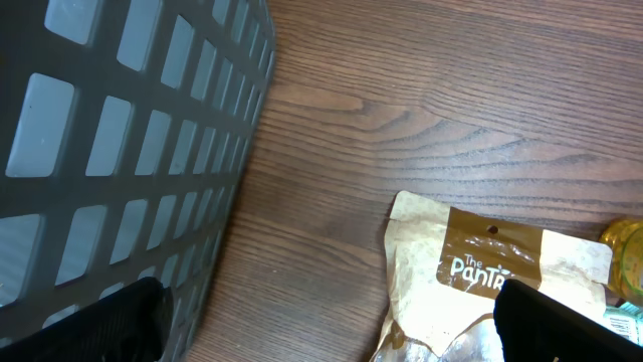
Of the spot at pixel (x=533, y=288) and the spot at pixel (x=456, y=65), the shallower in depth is the spot at pixel (x=533, y=288).
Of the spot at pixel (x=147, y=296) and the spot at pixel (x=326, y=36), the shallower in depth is the spot at pixel (x=147, y=296).
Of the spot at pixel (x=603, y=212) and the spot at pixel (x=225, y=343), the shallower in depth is the spot at pixel (x=603, y=212).
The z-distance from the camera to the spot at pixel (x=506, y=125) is 26.1 centimetres.
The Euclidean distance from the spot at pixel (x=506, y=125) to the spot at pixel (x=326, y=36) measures 16.7 centimetres.
